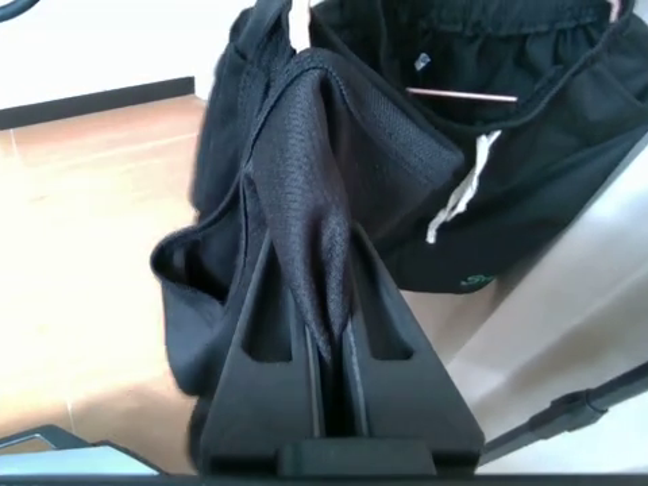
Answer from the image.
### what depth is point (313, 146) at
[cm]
About 11.5 centimetres

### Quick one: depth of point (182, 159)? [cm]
About 154.3 centimetres

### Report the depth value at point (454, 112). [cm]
About 49.5 centimetres

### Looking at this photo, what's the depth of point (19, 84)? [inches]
About 54.8 inches

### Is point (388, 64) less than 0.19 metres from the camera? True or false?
False

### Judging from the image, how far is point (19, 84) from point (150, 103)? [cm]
About 46.0 centimetres

